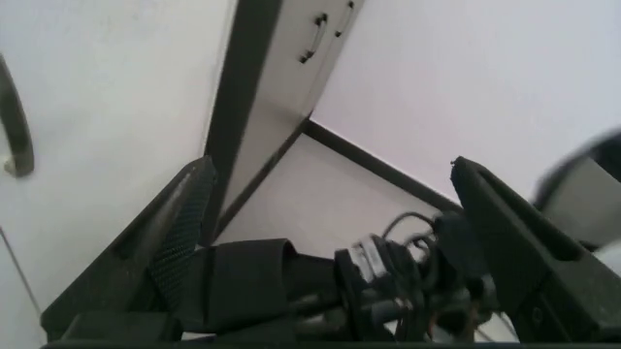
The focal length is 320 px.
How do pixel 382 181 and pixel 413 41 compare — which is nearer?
pixel 413 41

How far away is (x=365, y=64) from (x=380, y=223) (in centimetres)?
66.3

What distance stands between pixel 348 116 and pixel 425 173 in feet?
1.48

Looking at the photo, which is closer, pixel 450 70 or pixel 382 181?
pixel 450 70

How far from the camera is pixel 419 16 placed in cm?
107.5

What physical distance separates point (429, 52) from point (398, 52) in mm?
110

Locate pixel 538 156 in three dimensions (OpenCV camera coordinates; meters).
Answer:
(0.940, -0.095, 1.278)

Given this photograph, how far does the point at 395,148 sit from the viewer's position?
4.673 feet

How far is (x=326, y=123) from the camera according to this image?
56.18 inches

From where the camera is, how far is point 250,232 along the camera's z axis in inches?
41.99

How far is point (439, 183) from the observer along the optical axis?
1483 mm

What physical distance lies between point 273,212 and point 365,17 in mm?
775

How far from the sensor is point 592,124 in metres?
1.15

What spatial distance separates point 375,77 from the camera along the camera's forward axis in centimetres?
124.3

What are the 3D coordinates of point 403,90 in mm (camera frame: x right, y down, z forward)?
(375, -354, 1250)

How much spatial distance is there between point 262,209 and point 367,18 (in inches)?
30.77

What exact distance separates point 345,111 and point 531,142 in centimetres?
75.4

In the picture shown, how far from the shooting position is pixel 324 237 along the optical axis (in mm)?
1194

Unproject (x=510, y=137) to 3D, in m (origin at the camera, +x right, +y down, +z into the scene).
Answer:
(0.814, -0.171, 1.257)

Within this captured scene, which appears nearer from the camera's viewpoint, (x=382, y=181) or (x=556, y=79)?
(x=556, y=79)

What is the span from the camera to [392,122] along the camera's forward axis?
1.34 metres
